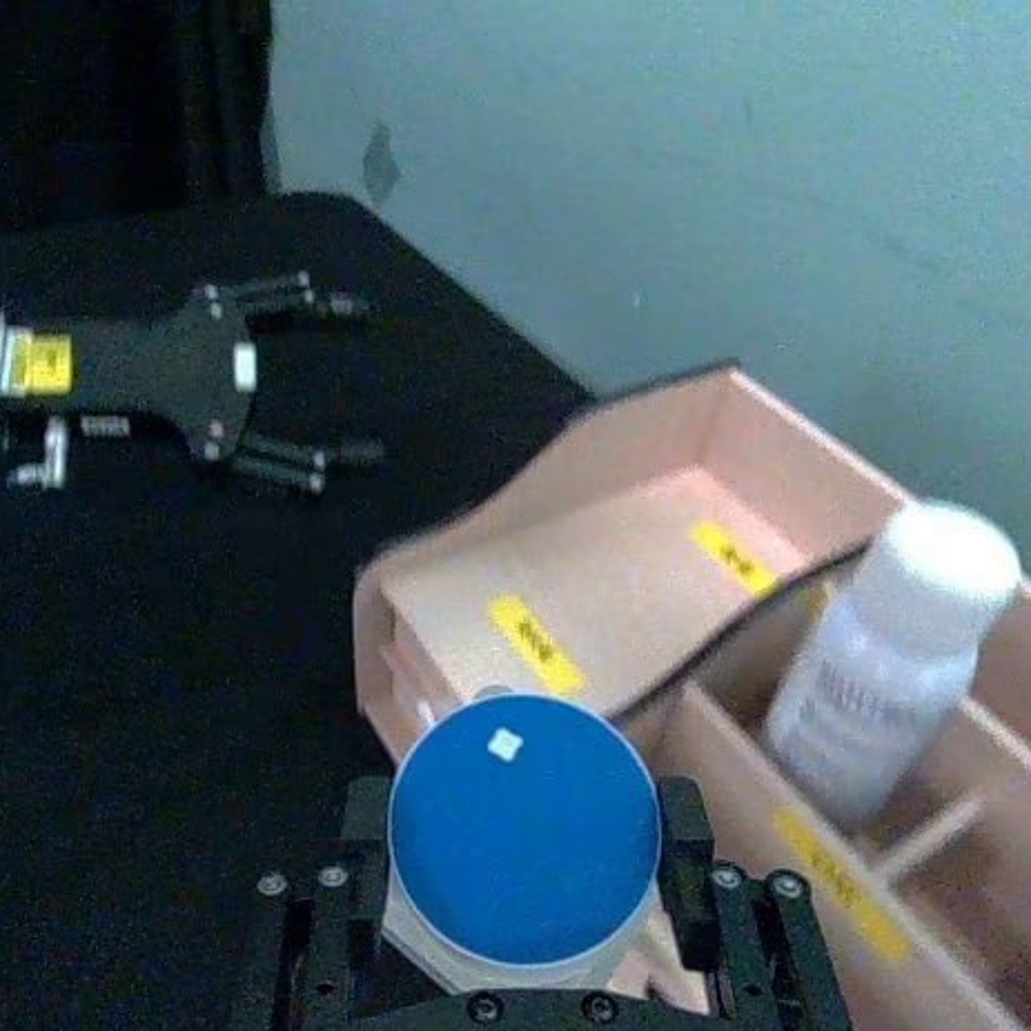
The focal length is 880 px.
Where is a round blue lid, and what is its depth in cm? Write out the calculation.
Location: (524, 825)
Edge pixels: (524, 695), (524, 963)
Span in pixels = 963 − 695 = 268 px
Real span ≈ 4.6 cm
Distance = focal length × real span / span in pixels = 880 × 4.6 / 268 = 15.1 cm
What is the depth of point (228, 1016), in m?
0.30
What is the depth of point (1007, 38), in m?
0.33
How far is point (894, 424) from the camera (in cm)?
43.0
